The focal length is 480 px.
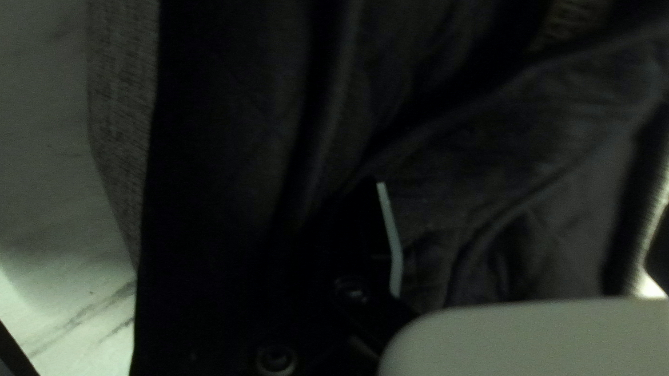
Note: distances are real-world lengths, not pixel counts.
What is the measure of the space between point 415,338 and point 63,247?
214 millimetres

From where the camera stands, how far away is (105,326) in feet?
0.801

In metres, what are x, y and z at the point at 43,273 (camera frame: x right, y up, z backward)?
(-0.143, -0.042, -0.229)

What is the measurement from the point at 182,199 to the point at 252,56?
42 millimetres

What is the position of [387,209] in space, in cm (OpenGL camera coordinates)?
(1.4, -0.6, -12.5)

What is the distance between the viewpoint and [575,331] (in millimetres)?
72

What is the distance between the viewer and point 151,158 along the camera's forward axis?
12.8cm

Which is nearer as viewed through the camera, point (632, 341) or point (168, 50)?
point (632, 341)

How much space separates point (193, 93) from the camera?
0.123m

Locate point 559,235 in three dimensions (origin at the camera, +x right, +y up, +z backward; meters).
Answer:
(0.090, -0.019, -0.195)

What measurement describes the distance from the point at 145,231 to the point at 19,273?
5.58 inches

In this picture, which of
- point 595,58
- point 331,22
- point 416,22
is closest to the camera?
point 331,22

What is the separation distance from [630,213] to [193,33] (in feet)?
0.619

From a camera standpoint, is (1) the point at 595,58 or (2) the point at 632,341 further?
(1) the point at 595,58

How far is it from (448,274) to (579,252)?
0.063 m

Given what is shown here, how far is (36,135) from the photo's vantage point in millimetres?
217

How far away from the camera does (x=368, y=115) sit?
0.156 metres

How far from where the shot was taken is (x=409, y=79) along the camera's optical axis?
0.545ft

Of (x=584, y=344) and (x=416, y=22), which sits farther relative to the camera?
(x=416, y=22)

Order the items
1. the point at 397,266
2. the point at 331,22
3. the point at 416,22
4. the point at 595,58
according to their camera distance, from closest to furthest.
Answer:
the point at 397,266 → the point at 331,22 → the point at 416,22 → the point at 595,58

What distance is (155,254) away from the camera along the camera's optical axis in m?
0.129

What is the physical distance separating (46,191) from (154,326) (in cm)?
13.1

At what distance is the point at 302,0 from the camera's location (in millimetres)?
128
